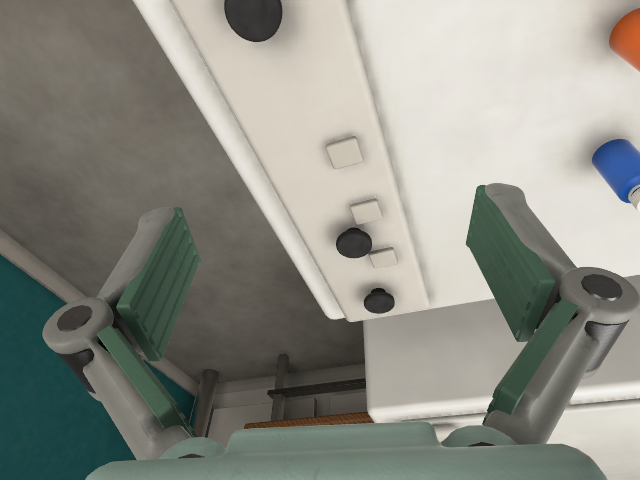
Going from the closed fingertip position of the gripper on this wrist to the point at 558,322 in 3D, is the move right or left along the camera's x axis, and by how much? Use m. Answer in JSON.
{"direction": "right", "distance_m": 0.047}

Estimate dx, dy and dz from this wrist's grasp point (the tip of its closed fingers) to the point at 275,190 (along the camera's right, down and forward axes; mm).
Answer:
(-66, -65, 419)

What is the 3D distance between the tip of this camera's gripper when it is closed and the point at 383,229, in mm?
446

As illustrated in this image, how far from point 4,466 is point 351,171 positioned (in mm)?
2153

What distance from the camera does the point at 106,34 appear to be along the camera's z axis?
1.24 meters

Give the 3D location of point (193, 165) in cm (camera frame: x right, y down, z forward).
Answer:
(-51.2, -30.1, 158.3)

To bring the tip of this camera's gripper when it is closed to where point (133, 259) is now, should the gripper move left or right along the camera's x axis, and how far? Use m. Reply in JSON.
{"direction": "left", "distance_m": 0.055}

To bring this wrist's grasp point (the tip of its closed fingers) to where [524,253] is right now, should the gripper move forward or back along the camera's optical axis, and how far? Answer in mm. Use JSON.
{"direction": "back", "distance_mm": 37}

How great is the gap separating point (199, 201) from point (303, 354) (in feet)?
4.57

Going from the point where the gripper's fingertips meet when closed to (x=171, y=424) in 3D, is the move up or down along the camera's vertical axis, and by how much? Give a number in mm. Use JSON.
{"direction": "down", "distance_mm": 42}

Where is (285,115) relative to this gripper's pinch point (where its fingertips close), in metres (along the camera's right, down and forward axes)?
(-0.043, -0.138, 0.314)

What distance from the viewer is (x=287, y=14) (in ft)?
1.23

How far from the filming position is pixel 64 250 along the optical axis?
1.99 m

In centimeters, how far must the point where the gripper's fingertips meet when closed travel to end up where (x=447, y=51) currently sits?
36.0

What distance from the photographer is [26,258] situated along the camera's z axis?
198.1cm

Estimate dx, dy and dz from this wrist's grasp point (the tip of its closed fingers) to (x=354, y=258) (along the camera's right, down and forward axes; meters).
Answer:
(0.052, 0.035, 0.484)

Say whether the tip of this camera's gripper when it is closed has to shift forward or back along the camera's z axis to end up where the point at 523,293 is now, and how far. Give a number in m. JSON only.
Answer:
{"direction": "back", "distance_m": 0.037}

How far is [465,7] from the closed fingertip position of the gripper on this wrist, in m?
0.36

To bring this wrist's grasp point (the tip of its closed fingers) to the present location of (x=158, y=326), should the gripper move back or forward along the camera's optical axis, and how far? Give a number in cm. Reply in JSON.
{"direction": "back", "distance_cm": 2.7}

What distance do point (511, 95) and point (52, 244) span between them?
217.7cm
